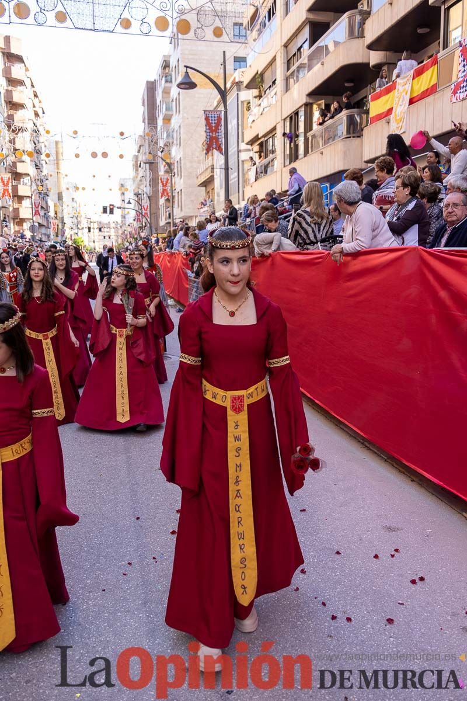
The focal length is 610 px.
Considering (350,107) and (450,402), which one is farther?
(350,107)

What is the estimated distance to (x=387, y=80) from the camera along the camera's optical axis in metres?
18.6

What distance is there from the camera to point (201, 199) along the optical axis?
57.3 meters

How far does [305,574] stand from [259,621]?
531 millimetres

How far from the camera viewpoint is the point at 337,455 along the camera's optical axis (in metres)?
5.67

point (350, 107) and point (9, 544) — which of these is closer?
point (9, 544)

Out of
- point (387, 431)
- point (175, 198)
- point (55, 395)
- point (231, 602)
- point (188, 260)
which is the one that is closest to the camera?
point (231, 602)

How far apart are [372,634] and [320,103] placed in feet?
74.5

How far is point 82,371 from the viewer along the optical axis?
8625mm

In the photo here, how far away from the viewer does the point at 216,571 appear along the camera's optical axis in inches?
112

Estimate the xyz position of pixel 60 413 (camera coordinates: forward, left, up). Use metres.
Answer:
(6.98, 1.97, -0.72)

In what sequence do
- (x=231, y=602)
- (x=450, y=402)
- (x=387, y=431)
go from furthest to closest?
1. (x=387, y=431)
2. (x=450, y=402)
3. (x=231, y=602)

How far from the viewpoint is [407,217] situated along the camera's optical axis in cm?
637

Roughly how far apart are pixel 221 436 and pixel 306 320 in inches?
186

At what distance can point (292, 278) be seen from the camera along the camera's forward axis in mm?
7914

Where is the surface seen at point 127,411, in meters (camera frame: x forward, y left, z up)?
(6.64, 1.15, -0.66)

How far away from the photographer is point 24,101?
242 feet

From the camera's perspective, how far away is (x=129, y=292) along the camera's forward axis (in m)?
6.74

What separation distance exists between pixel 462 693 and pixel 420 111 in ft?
47.5

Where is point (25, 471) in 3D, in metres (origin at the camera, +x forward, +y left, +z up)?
(2.99, 1.02, -0.59)

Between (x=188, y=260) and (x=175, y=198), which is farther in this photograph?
(x=175, y=198)

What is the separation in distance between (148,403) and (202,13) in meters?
8.37

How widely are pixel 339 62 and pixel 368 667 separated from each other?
19790 millimetres
